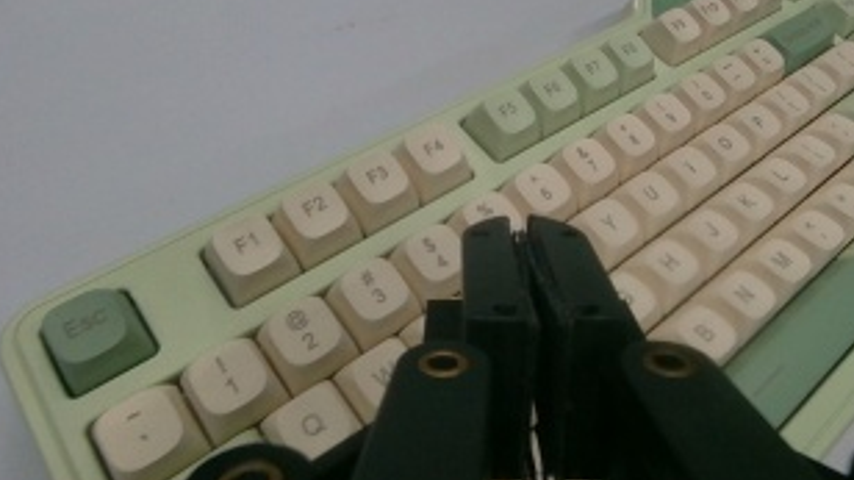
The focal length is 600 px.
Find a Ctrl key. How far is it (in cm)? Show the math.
Location: (98, 337)
Edge pixels: (75, 297), (115, 376)
Span in the image = sqrt((115 - 75)^2 + (376 - 297)^2) = 89 px
Physical span ≈ 1.9 cm
Depth = focal length * physical span / span in the image = 600 * 1.9 / 89 = 12.8 cm
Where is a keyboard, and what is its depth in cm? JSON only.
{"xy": [774, 140], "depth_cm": 20.2}
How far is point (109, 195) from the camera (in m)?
0.198
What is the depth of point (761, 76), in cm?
21.5
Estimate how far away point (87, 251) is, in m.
0.184
